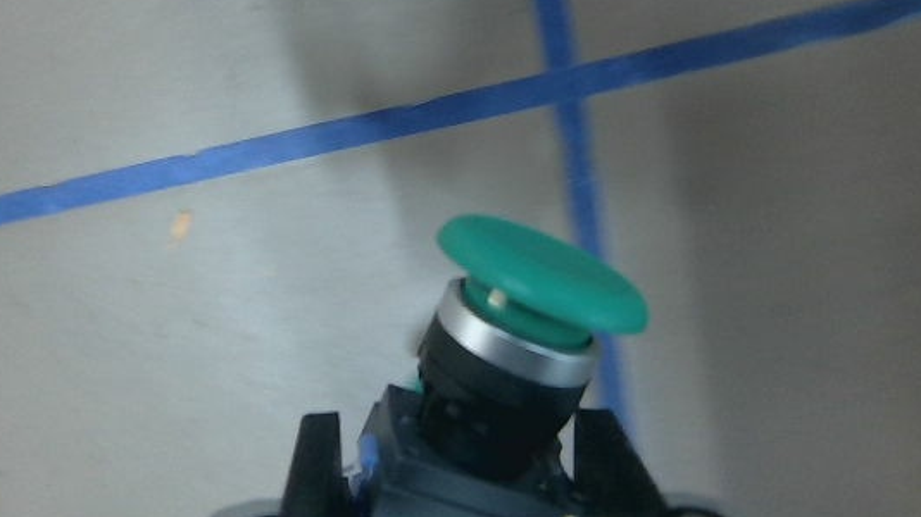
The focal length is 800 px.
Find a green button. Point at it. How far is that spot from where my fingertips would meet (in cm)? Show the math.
Where the fingertips would meet: pixel (454, 457), depth ≈ 16.0 cm
Green button: pixel (535, 286), depth ≈ 13.5 cm
Forward = object depth - fingertip depth = 13.5 - 16.0 = -2.5 cm
Right of the fingertips ≈ 1.2 cm
Down from the fingertips ≈ -3.8 cm
Straight-line distance = √(forward² + right² + down²) = √((-2.5)² + 1.2² + (-3.8)²) = 4.7 cm
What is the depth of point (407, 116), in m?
0.250
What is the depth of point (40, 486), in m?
0.296
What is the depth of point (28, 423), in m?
0.288
